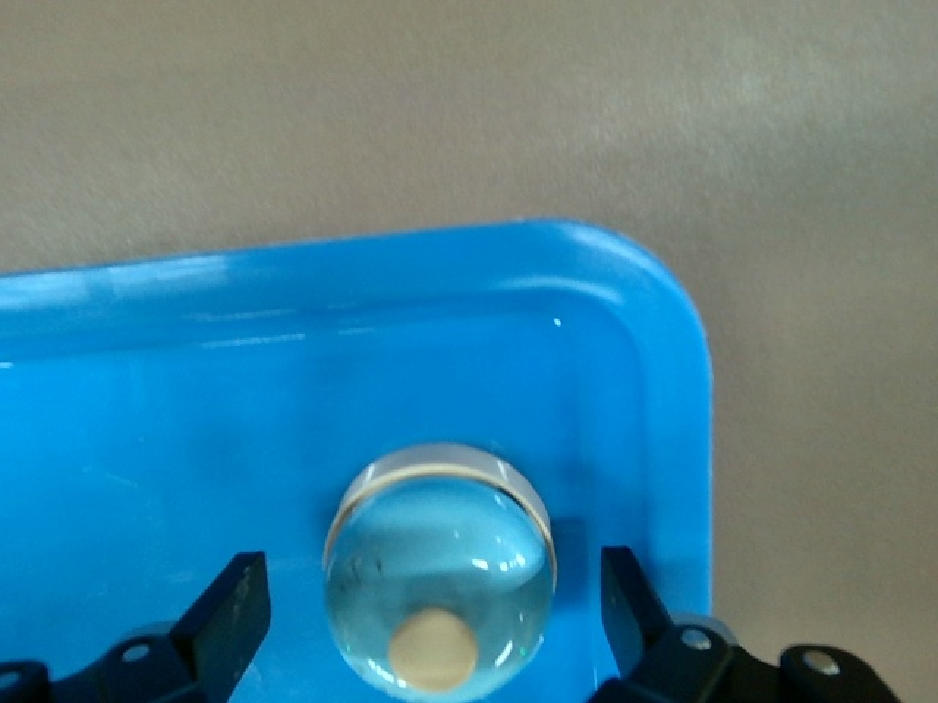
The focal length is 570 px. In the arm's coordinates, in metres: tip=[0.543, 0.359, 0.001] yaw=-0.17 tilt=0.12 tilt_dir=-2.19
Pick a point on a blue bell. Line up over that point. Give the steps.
Blue bell: pixel (440, 570)
Where the gripper would land: (434, 560)
Gap right in the picture ≈ 0.006 m
Gap up in the picture ≈ 0.020 m
Picture right, in the arm's axes = (cos(yaw), sin(yaw)) = (cos(-0.17), sin(-0.17)) = (0.986, -0.169)
Picture up, in the arm's axes = (-sin(yaw), cos(yaw)) = (0.169, 0.986)
Move = gap right · picture right + gap up · picture up = 0.006 · (0.986, -0.169) + 0.020 · (0.169, 0.986) = (0.009, 0.019) m
Goal = tip + move = (0.543, 0.359) + (0.009, 0.019) = (0.552, 0.378) m
Distance to move = √(0.009² + 0.019²) = 0.021 m
Already lined up (within 0.02 m)? 0.021 ≥ 0.02, so no
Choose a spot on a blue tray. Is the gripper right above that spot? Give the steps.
Blue tray: pixel (658, 381)
Where the gripper would land: (434, 560)
Gap right in the picture ≈ 0.053 m
Gap up in the picture ≈ 0.061 m
Picture right, in the arm's axes = (cos(yaw), sin(yaw)) = (cos(-0.17), sin(-0.17)) = (0.986, -0.169)
Picture up, in the arm's axes = (-sin(yaw), cos(yaw)) = (0.169, 0.986)
Move = gap right · picture right + gap up · picture up = 0.053 · (0.986, -0.169) + 0.061 · (0.169, 0.986) = (0.063, 0.051) m
Goal = tip + move = (0.543, 0.359) + (0.063, 0.051) = (0.606, 0.410) m
Distance to move = √(0.063² + 0.051²) = 0.081 m
Lined up (within 0.02 m)? 0.081 ≥ 0.02, so no
